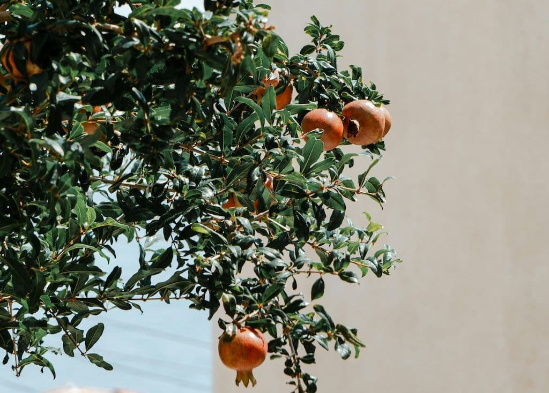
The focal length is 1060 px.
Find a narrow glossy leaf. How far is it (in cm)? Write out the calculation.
Position in the image: (269, 103)
Edge pixels: (268, 122), (270, 85)
Span in the image = √((270 − 268)² + (122 − 85)²) = 37 px
Real span ≈ 6.5 cm
Distance from the camera = focal length × real span / span in the image = 1060 × 6.5 / 37 = 186.2 cm
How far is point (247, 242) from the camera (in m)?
1.745
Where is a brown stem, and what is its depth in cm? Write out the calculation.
Position in the image: (126, 183)
Edge pixels: (89, 178), (176, 191)
Span in the image = √((176 − 89)² + (191 − 178)²) = 88 px
Real span ≈ 16.5 cm
Distance from the camera = focal length × real span / span in the image = 1060 × 16.5 / 88 = 198.8 cm
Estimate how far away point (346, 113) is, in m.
2.000
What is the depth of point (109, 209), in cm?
196.6
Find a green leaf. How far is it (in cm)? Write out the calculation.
Position in the image: (86, 247)
Edge pixels: (63, 250), (110, 258)
Span in the image = √((110 − 63)² + (258 − 250)²) = 48 px
Real span ≈ 8.2 cm
Distance from the camera = focal length × real span / span in the image = 1060 × 8.2 / 48 = 181.1 cm
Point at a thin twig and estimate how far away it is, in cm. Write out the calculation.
Position in the image: (14, 338)
Edge pixels: (9, 299), (17, 376)
Span in the image = √((17 − 9)² + (376 − 299)²) = 77 px
Real span ≈ 14.1 cm
Distance from the camera = focal length × real span / span in the image = 1060 × 14.1 / 77 = 194.1 cm
